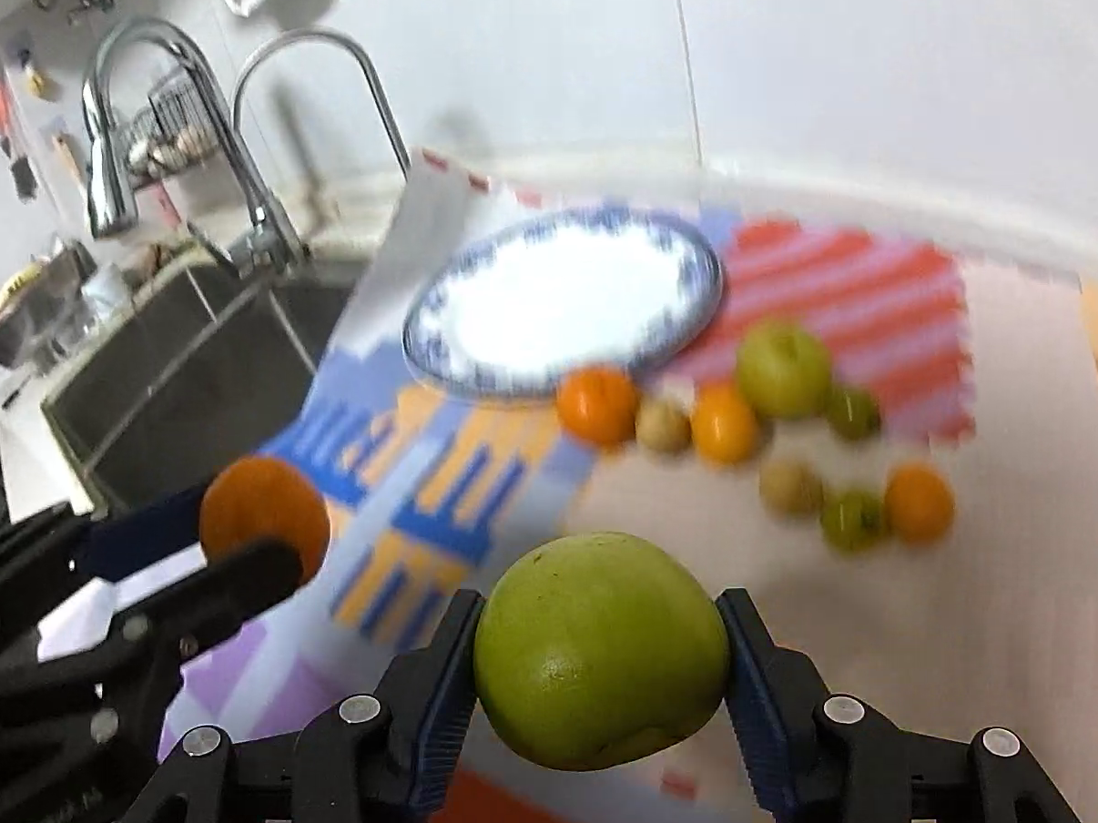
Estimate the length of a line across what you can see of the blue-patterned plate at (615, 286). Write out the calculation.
True size ≈ 22.2 cm
Opposite edges: (402, 342), (719, 261)
Size in the image = √((719 − 402)² + (342 − 261)²) = 327 px
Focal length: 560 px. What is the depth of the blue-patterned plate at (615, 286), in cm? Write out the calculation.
Depth = focal length × true size / size in the image = 560 × 22.2 / 327 = 38.0 cm
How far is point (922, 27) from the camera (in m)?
0.238
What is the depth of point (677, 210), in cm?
42.3
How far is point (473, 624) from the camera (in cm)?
10.1
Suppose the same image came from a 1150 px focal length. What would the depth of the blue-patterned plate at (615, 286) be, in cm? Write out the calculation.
Depth = focal length × true size / size in the image = 1150 × 22.2 / 327 = 78.1 cm
